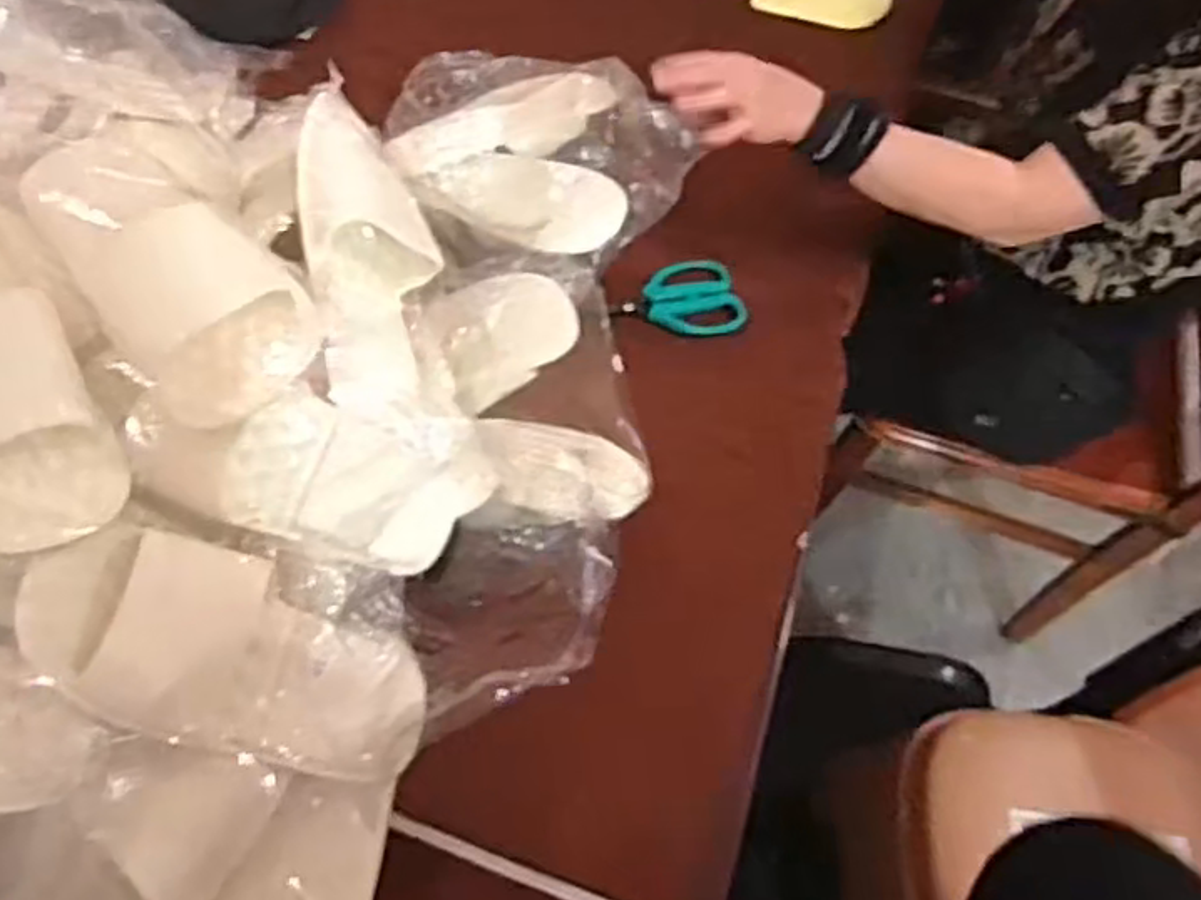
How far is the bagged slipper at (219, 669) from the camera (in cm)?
54.5
